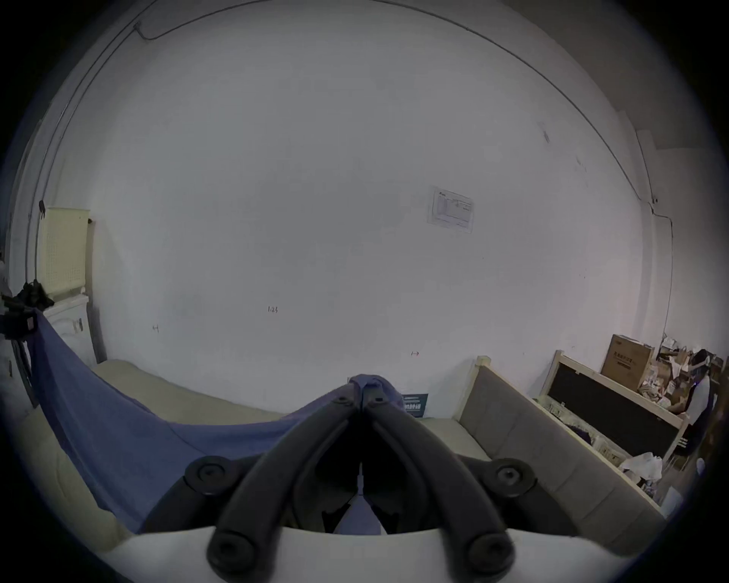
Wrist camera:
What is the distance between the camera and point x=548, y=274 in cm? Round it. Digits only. 97
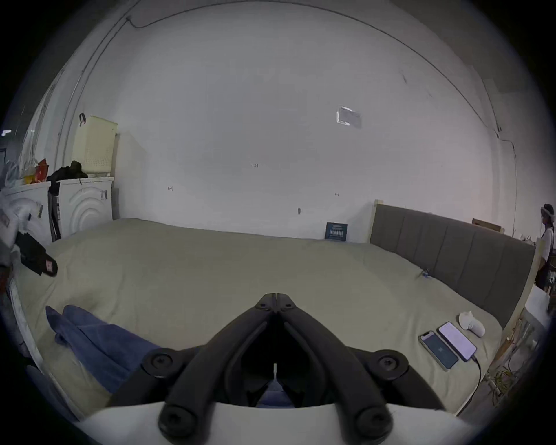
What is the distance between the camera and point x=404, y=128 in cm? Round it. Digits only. 107
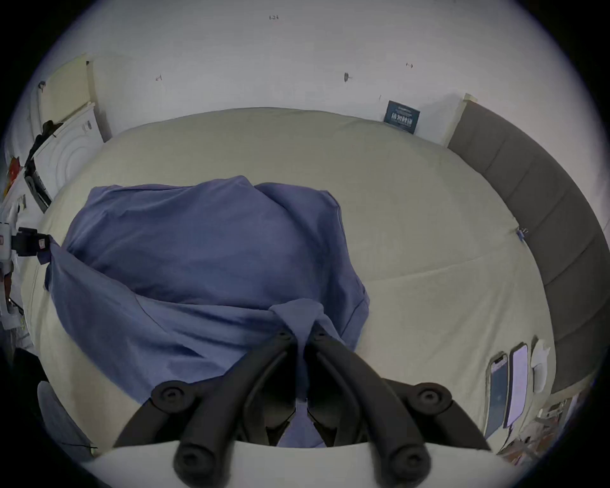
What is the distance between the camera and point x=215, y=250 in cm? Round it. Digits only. 18
